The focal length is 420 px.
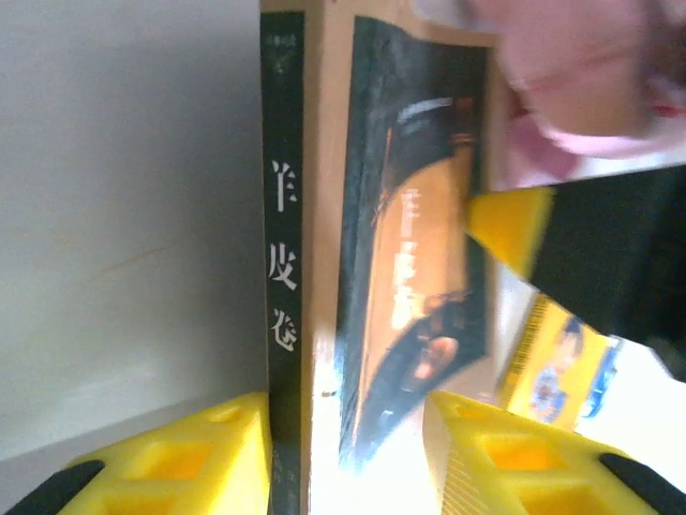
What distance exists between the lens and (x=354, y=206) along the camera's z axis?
7.3cm

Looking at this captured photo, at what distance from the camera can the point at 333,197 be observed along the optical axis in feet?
0.228

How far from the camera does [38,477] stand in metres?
0.093

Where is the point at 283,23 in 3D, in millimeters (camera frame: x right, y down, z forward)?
(-9, -35, 63)

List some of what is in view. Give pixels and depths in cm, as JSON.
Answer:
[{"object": "book", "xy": [323, 215], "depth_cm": 6.9}]

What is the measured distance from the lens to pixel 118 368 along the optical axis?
101mm

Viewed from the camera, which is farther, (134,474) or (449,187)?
(449,187)

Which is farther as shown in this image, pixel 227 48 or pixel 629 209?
pixel 629 209

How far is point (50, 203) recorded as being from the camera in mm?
84

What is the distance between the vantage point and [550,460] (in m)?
0.067

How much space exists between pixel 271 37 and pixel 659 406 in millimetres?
807

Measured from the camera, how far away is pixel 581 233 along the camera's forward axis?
0.140 m

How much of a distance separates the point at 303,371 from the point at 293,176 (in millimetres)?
35

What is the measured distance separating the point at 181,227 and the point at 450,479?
0.267 feet

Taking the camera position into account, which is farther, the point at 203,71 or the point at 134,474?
the point at 203,71

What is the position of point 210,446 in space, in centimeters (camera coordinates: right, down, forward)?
(-2.2, 3.2, 7.0)

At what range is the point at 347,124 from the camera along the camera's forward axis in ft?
0.222

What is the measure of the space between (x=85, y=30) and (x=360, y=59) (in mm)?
58
